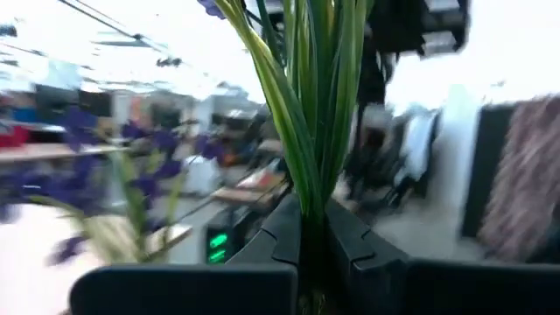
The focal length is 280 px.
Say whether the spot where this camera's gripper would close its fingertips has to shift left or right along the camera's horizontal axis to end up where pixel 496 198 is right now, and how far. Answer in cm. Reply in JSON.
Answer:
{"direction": "right", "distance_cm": 219.1}

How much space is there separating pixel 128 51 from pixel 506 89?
478.6 cm

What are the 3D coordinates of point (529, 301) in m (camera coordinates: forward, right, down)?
(0.036, 0.032, 0.018)

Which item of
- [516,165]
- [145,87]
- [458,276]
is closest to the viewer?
[458,276]

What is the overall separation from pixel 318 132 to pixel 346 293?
0.050 meters

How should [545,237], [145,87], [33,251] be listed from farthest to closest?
[145,87] → [545,237] → [33,251]

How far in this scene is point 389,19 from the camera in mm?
216

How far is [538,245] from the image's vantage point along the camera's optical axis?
2.324 m

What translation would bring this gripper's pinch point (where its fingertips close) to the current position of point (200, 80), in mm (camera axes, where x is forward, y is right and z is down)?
(4023, -1196, -1185)

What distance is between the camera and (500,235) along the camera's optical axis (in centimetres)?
273.7

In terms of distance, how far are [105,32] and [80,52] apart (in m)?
0.409

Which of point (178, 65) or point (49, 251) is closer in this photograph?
point (49, 251)

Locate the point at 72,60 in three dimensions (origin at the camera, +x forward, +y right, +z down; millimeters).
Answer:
(3554, -2660, -1256)

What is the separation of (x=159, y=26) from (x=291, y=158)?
182.41 inches

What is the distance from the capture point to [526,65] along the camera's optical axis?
121.72 inches

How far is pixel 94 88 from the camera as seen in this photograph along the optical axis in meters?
3.716

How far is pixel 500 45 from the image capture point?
3291 mm

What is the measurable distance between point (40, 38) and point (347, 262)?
458.1 cm

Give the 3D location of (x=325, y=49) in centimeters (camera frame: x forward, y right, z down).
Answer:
(9.3, 1.4, -3.6)

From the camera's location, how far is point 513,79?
3.202m

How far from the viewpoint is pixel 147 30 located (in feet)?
12.921

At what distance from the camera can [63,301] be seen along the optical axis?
0.540 meters

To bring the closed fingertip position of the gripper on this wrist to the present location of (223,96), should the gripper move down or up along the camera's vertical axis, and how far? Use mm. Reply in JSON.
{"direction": "up", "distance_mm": 962}

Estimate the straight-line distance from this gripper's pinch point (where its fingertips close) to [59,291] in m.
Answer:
0.694

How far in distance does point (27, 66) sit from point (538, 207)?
5384 mm

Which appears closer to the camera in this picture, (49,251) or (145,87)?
(49,251)

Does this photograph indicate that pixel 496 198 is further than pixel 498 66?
No
